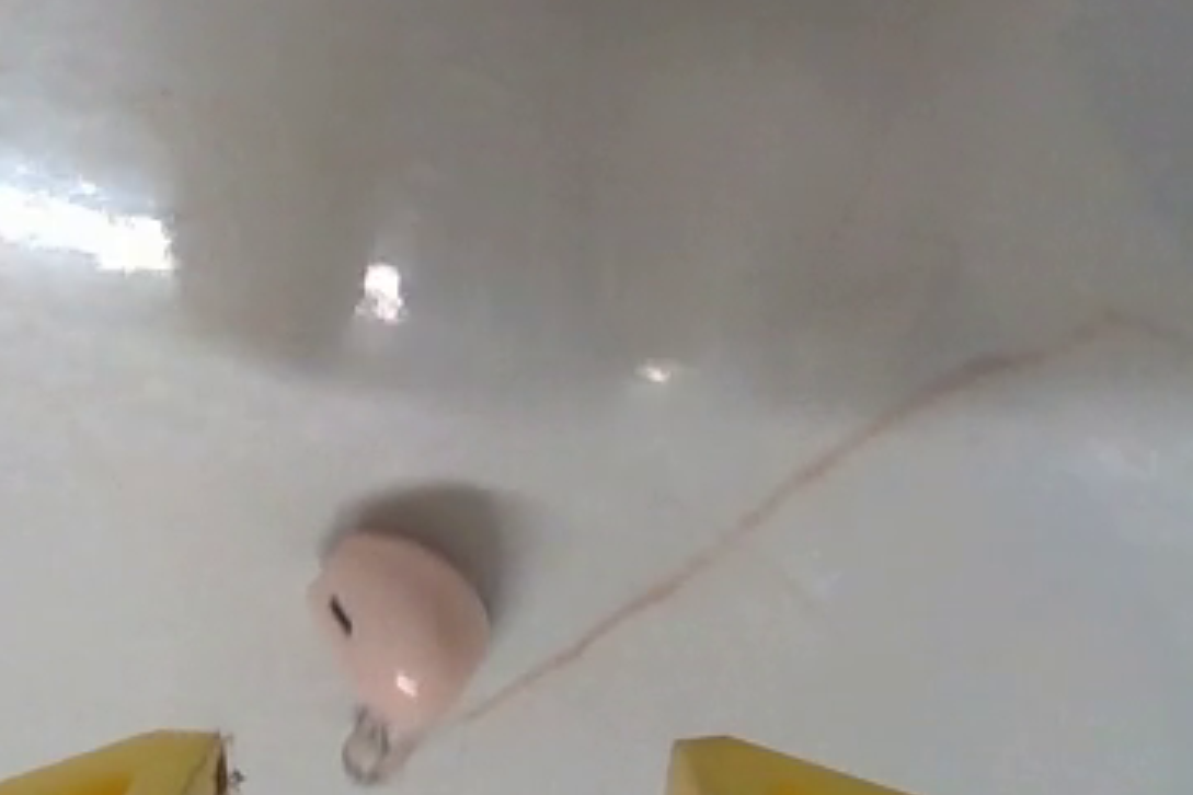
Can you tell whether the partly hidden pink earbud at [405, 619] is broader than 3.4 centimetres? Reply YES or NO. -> NO
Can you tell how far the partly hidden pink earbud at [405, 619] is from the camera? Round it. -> 12 centimetres
